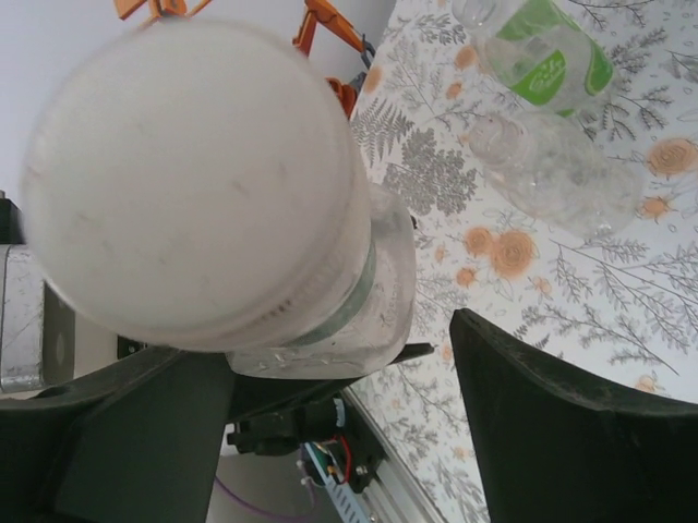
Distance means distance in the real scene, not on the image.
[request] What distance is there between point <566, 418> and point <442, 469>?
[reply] 0.406 meters
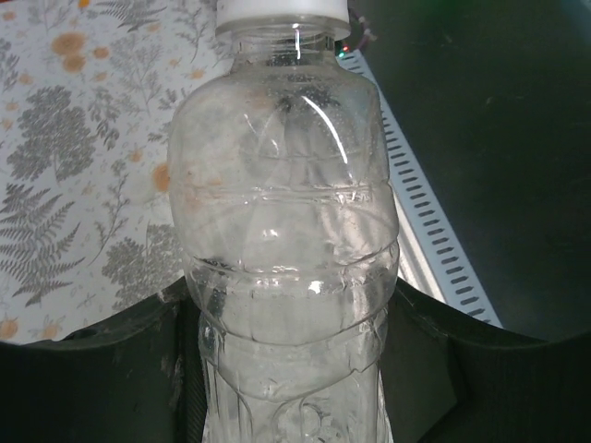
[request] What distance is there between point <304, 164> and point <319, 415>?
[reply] 0.059 meters
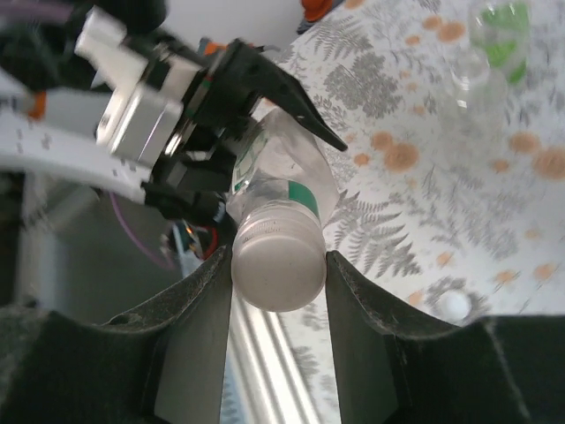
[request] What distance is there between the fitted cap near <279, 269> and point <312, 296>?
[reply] 0.019 meters
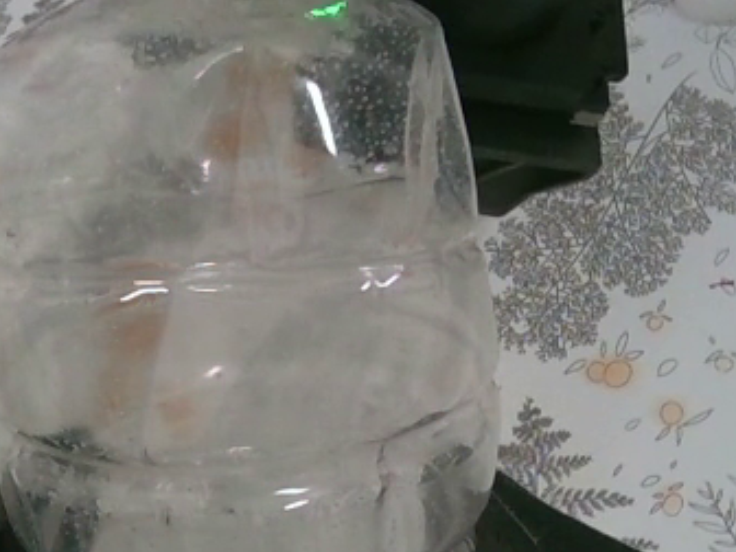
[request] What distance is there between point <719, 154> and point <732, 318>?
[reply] 0.068 meters
